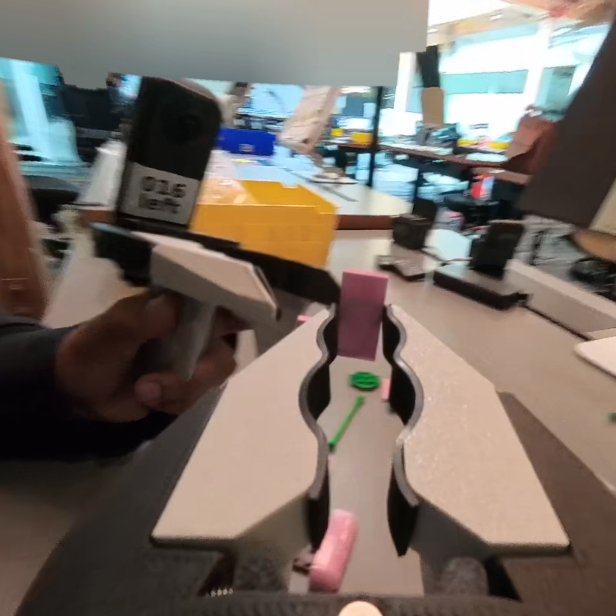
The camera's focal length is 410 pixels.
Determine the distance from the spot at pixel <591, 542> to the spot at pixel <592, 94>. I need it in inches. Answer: The distance is about 20.6 inches.
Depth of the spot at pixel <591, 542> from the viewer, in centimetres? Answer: The camera is 5.4 centimetres from the spot at pixel <591, 542>.
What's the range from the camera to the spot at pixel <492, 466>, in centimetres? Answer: Somewhere near 6.9 centimetres.
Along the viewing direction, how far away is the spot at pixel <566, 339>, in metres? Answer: The camera is 0.469 metres from the spot at pixel <566, 339>.
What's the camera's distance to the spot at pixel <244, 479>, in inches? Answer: Maybe 2.9 inches.
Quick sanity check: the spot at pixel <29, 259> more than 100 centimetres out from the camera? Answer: yes
